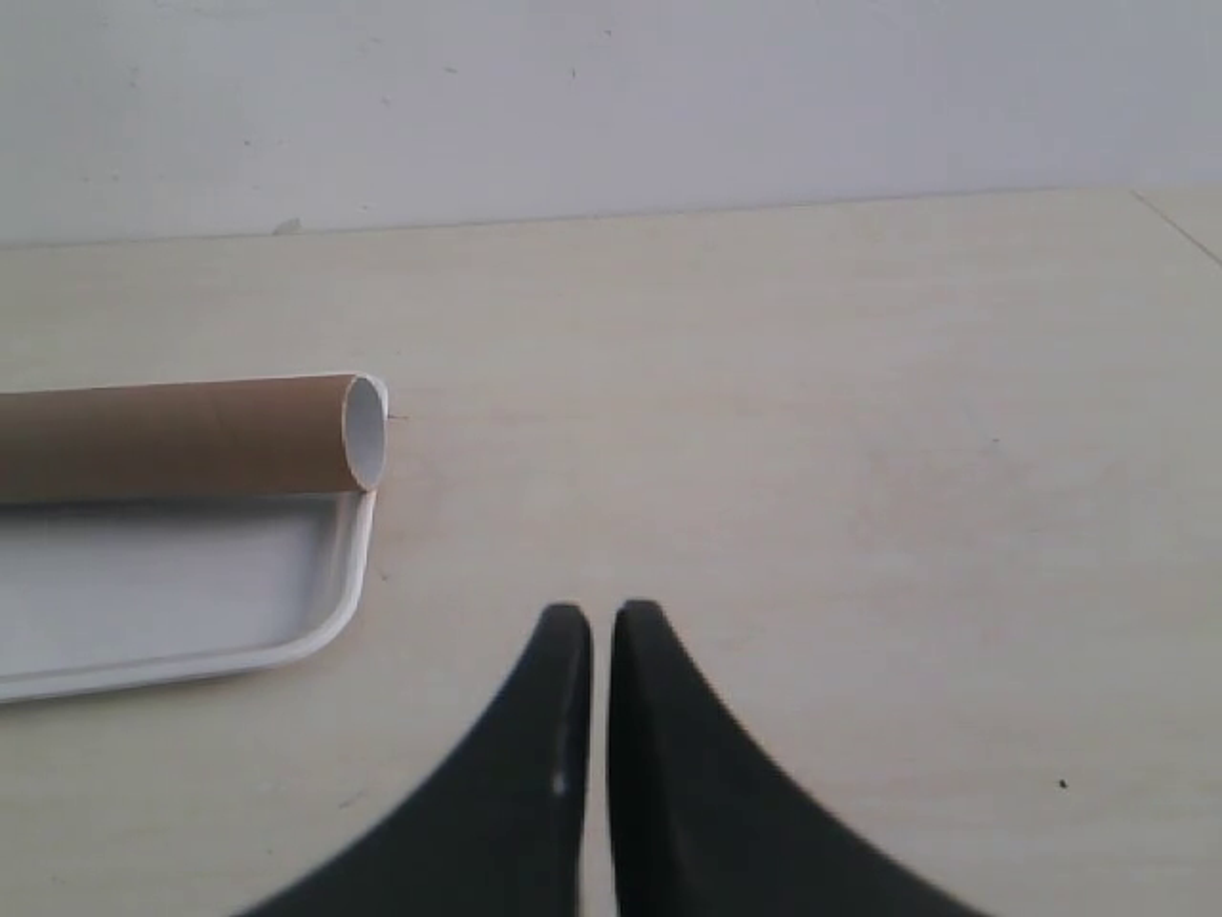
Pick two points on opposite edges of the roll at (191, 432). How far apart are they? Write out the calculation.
Actual size ≈ 4.5 cm
Edge pixels: (189, 385), (194, 496)
Size in pixels = √((194 − 189)² + (496 − 385)²) = 111 px
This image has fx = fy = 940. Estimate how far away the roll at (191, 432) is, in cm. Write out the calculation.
Distance = focal length × actual size ÷ size in pixels = 940 × 4.5 ÷ 111 = 38.1 cm
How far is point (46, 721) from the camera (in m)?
0.32
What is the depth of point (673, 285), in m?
0.56
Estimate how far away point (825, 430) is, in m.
0.42
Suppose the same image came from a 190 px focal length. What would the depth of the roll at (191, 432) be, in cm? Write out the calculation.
Distance = focal length × actual size ÷ size in pixels = 190 × 4.5 ÷ 111 = 7.7 cm
